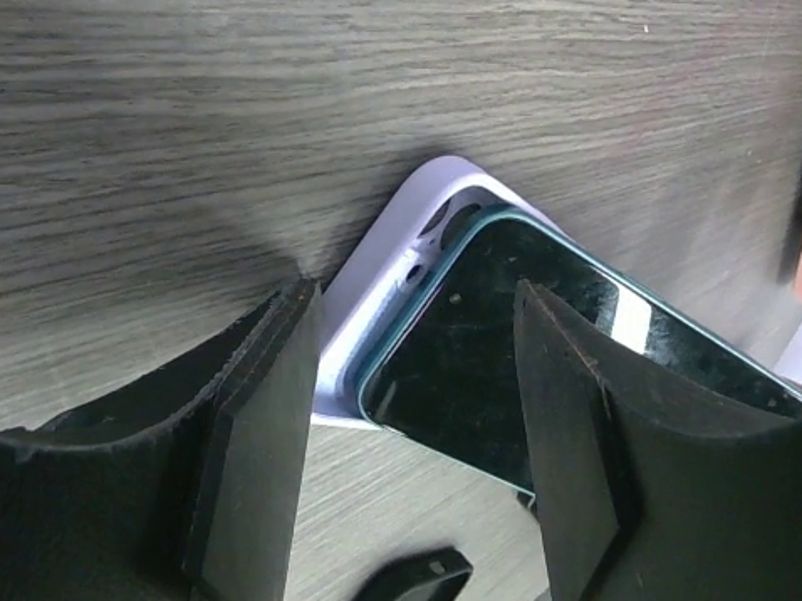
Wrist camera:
[request] the depth at the phone at column 437, row 383? (in m) Leave out the unit.
[reply] 0.177
[request] left/right distance from the fingertips to the phone at column 437, row 383
(in m) Leave out the unit. Use signs: + is right.
[reply] +0.005
